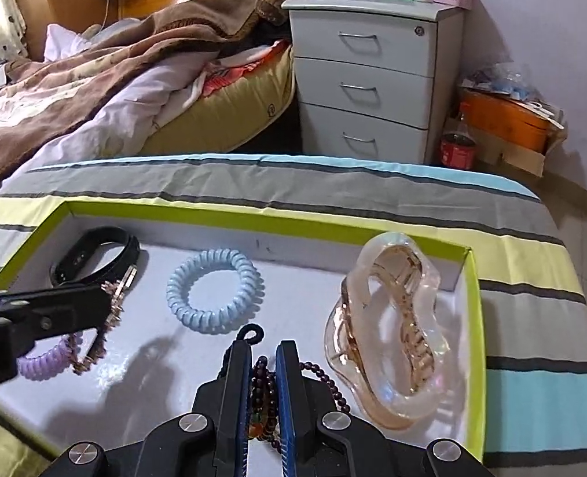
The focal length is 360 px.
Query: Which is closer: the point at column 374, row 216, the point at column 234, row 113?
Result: The point at column 374, row 216
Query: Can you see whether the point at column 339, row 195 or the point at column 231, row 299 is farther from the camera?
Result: The point at column 339, row 195
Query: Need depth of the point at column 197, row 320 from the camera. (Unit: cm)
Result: Around 17.7cm
